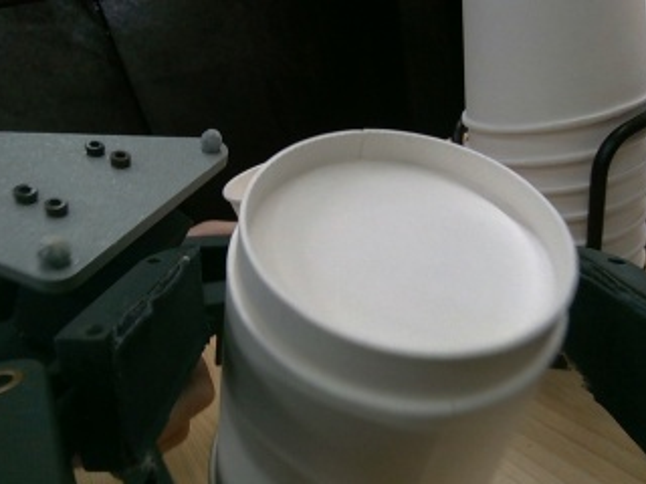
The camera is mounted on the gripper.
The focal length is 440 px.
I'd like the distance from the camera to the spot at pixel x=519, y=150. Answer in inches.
7.7
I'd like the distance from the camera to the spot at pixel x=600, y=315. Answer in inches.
3.0
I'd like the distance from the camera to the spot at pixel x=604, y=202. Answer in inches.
7.3
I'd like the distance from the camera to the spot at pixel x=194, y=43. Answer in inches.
43.3
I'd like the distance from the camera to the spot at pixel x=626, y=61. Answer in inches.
6.8
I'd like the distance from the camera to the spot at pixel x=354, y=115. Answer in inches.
54.0
